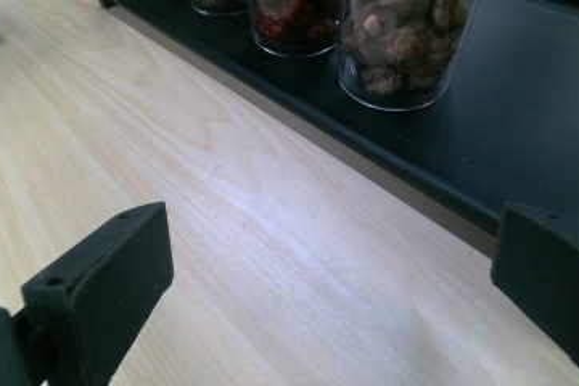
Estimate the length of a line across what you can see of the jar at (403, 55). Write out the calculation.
Actual span ≈ 5.9 cm
Opposite edges: (338, 55), (455, 55)
Apparent span = 455 - 338 = 117 px
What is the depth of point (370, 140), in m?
0.171
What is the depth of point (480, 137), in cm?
17.5
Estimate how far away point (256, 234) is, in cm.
16.1
